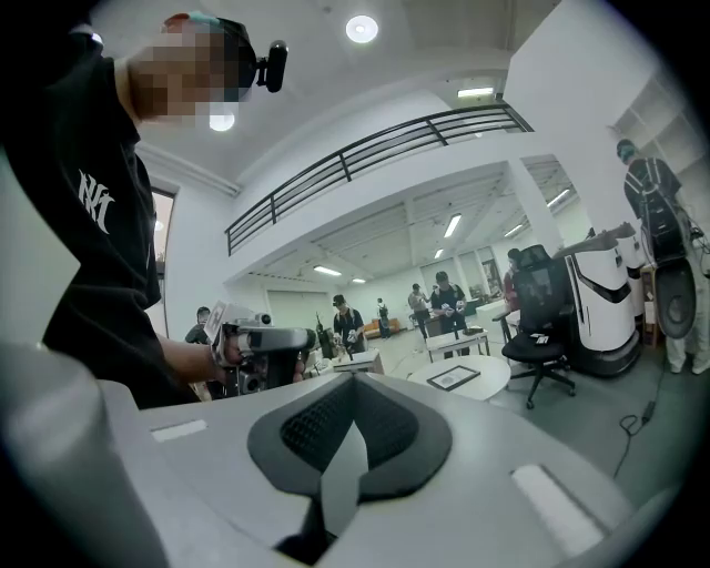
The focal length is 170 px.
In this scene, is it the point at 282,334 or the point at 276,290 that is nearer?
the point at 282,334

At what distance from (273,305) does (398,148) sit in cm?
444.4

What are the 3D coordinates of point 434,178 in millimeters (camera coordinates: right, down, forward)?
(979, -1348, 1716)

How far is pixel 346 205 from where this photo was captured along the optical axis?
6.854 ft

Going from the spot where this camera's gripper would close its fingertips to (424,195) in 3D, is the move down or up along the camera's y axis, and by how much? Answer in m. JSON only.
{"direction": "up", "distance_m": 1.567}

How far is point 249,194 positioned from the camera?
3.266 metres

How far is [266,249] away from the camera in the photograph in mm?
2554

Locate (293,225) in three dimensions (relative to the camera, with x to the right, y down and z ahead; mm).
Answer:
(-916, -955, 2382)

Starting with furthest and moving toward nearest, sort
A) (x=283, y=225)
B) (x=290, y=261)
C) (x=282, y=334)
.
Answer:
(x=290, y=261), (x=283, y=225), (x=282, y=334)

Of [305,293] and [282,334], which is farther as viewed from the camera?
[305,293]

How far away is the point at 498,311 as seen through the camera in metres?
3.220

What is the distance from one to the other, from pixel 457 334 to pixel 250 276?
14.166ft

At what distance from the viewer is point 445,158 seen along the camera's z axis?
1.663 meters

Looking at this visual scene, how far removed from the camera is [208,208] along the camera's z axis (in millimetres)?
2845

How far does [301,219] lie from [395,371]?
325.6 cm

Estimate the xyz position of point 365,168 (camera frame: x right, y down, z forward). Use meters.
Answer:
(0.175, -1.813, 2.204)

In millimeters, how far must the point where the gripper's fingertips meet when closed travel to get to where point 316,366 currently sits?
4242

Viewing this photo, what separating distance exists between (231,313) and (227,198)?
4.950 meters

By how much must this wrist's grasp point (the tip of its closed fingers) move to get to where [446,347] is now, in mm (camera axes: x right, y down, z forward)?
(1023, 596, 1547)

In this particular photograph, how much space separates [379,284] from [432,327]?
3127mm

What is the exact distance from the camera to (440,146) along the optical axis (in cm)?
177.0

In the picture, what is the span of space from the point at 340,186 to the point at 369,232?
132.3 centimetres

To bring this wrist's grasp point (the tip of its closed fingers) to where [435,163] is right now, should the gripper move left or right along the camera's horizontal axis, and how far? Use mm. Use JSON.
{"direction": "right", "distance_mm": 1035}

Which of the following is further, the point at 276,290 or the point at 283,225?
the point at 276,290

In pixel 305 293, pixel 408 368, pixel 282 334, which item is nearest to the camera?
pixel 282 334

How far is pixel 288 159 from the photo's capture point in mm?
2891

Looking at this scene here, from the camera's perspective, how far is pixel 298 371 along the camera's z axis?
0.205 metres
